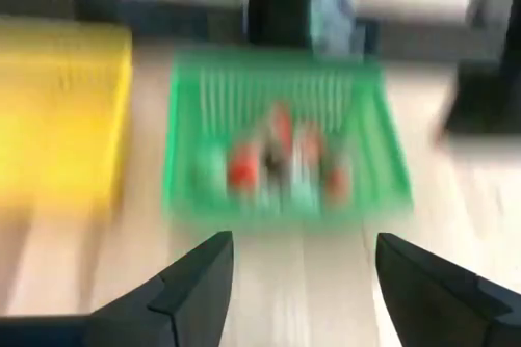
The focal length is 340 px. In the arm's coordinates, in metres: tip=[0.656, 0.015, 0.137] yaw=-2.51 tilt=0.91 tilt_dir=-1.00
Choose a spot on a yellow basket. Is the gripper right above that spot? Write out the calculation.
Yellow basket: pixel (36, 74)
Where the gripper would land: (275, 321)
Error right in the image ≈ -0.184 m
Error up in the image ≈ 0.163 m
Image right, in the arm's axes = (cos(yaw), sin(yaw)) = (cos(-2.51), sin(-2.51)) = (-0.807, -0.590)
Image up, in the arm's axes = (-sin(yaw), cos(yaw)) = (0.590, -0.807)
Move = error right × image right + error up × image up = -0.184 × (-0.807, -0.590) + 0.163 × (0.590, -0.807) = (0.245, -0.023) m
Target = tip + move = (0.656, 0.015) + (0.245, -0.023) = (0.901, -0.008) m
Distance to move = √(0.245² + (-0.023)²) = 0.246 m
Lined up (within 0.02 m)? 0.246 ≥ 0.02, so no
